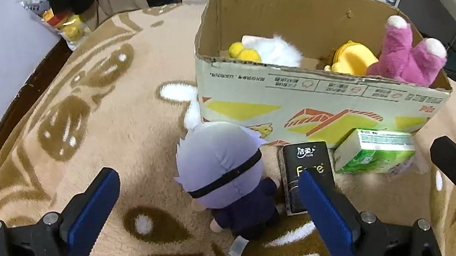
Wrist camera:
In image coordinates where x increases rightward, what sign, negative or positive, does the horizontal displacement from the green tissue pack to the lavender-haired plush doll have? Negative.
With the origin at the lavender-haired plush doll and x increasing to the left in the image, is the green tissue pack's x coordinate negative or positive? Negative.
